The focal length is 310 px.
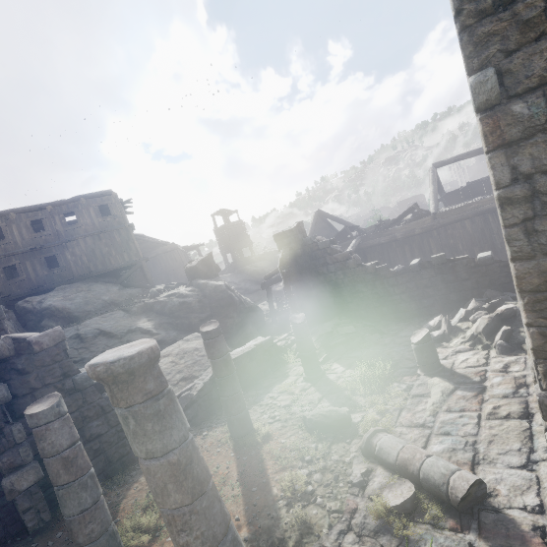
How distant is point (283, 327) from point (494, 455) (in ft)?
60.3

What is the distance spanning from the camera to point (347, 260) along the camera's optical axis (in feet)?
48.6

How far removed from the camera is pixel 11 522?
628cm

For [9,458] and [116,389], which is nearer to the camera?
[116,389]

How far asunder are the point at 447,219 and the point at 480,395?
13.1 m

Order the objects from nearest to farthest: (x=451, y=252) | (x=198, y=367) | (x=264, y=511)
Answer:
1. (x=264, y=511)
2. (x=198, y=367)
3. (x=451, y=252)

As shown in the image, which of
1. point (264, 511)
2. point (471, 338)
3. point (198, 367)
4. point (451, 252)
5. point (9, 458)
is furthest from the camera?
point (451, 252)

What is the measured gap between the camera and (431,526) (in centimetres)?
444

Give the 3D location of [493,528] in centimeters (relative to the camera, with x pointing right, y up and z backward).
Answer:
(296, -344, -415)

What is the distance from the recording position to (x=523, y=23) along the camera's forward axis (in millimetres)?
2590

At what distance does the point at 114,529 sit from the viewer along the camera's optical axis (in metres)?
5.30

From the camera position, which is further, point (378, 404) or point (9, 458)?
point (378, 404)

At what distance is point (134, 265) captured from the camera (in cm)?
2673

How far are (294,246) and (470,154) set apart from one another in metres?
13.7

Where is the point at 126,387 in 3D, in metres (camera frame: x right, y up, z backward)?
(-1.23, -0.96, -2.66)

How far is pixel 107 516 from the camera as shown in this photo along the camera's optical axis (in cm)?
525

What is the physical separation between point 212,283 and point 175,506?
1743cm

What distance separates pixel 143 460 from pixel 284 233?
1399 cm

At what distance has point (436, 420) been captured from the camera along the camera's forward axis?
6587 millimetres

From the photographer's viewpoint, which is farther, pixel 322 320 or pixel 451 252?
pixel 451 252

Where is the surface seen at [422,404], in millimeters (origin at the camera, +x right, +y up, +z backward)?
(3502, -3080, -7282)

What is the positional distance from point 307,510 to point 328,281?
36.4 ft

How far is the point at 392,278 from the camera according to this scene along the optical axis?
544 inches
